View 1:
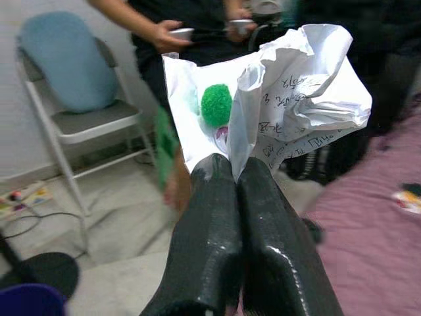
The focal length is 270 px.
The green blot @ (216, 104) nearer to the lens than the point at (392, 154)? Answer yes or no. Yes
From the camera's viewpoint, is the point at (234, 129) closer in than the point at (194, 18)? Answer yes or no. Yes
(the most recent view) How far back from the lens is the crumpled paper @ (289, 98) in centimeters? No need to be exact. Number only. 10
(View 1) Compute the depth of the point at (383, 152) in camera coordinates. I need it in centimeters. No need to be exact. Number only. 79
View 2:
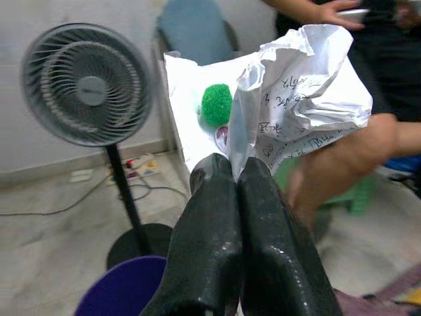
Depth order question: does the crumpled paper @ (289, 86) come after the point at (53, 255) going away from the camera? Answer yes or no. No
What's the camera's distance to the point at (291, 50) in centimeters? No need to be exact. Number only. 10
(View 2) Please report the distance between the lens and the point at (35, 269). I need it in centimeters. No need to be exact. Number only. 96
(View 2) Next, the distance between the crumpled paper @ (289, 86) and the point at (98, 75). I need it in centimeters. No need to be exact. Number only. 56
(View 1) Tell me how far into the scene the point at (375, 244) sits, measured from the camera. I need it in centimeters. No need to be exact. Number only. 49
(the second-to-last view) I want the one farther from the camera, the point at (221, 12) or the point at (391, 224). point at (221, 12)
